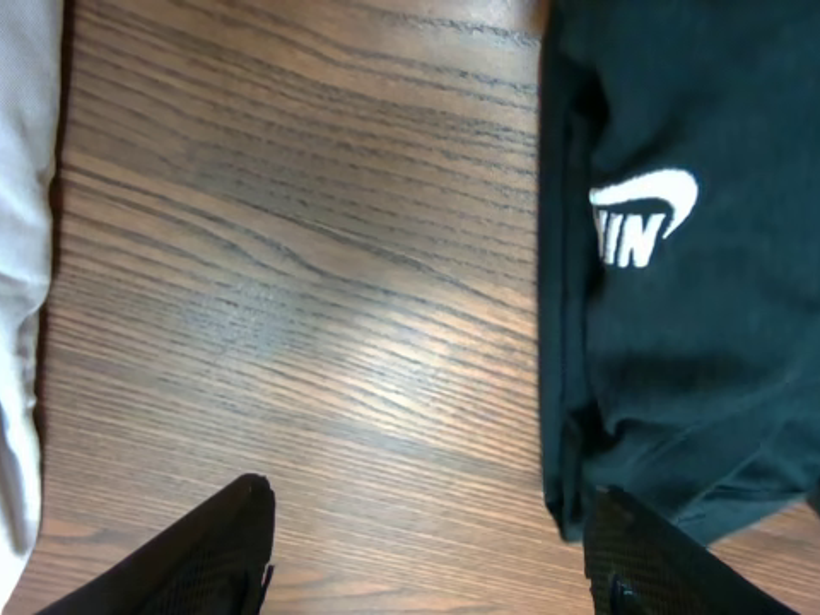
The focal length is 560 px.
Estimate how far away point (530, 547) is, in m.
0.250
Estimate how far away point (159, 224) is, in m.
0.163
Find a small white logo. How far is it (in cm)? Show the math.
Pixel: (627, 231)
Opposite edges: (598, 232), (691, 208)
Size in pixels = sqrt((691 - 598)**2 + (232 - 208)**2) = 96 px
Real size ~ 2.8 cm
Depth = focal length * real size / size in pixels = 560 * 2.8 / 96 = 16.3 cm
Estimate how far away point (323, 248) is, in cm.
17.0
